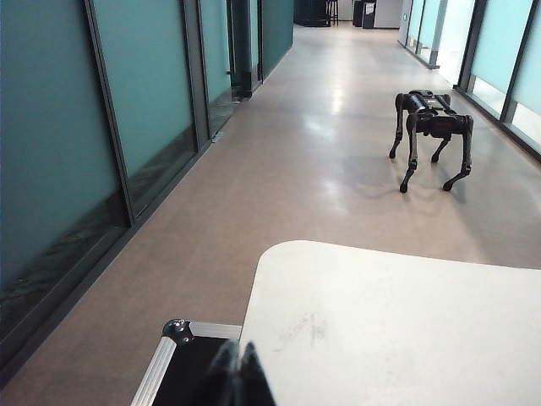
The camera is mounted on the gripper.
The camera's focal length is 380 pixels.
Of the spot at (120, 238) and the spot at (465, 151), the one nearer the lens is the spot at (120, 238).
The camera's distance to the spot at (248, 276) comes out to 4.6 feet.
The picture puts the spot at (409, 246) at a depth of 5.2 feet.
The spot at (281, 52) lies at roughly 14.8 feet from the camera.
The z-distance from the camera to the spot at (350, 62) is 15.9 feet.
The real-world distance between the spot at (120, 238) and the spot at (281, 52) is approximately 11.8 feet.
